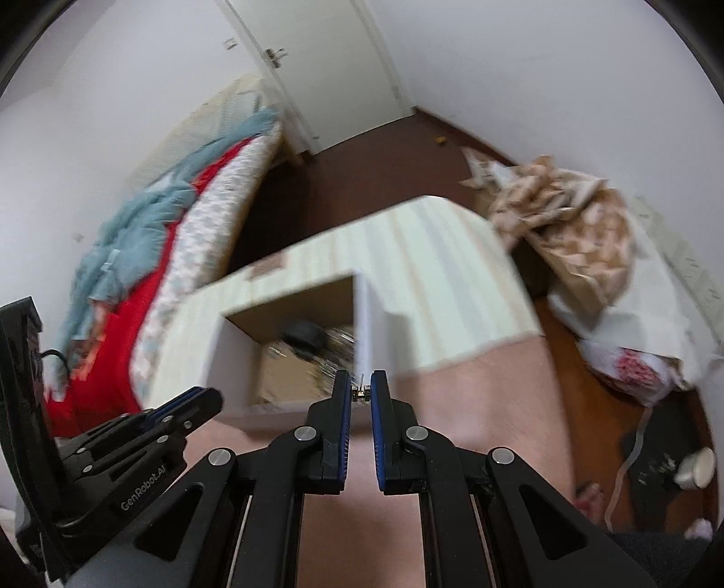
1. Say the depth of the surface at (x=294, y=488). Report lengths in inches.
around 2.1in
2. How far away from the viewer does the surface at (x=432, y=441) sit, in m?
around 0.070m
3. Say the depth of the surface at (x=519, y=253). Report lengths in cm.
around 59.4cm
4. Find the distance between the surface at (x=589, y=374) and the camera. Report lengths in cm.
around 50.0cm
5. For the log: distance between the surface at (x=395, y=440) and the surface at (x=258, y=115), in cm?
around 207.3cm
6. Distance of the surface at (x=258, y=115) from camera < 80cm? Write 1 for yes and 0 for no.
0
